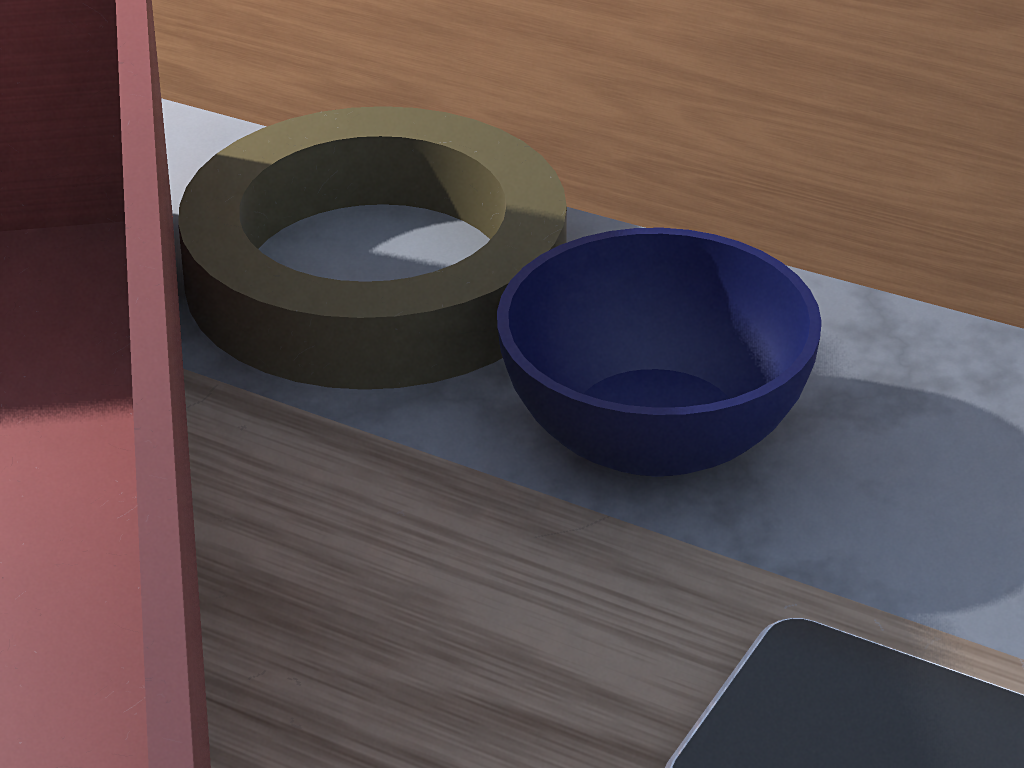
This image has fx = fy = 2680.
Which is at a greater distance from the camera, point (639, 319) or point (1007, 57)?
point (1007, 57)
At what distance from the camera does the bowl at (658, 346) appear? No need to be exact. Don't use digits.
seventy-three centimetres
Estimate the distance between the camera and point (39, 123). No need to be exact. Don't use digits.
seventy-seven centimetres
What distance is there between the bowl at (658, 346) and point (43, 428)? No need to be exact. Don't use digits.
seventeen centimetres
By what amount is point (664, 219) deeper than point (141, 523)? No need to be exact. Don't use digits.
fifty-six centimetres
In the actual world, point (639, 319) is how far from point (141, 523)? No need to be exact. Don't use digits.
twenty-six centimetres
What's the camera depth reading for point (43, 428)? No need to be exact. Don't use digits.
seventy-one centimetres
What distance is there between point (664, 219) and point (846, 266)? No need to be exact. Don't use digits.
eight centimetres
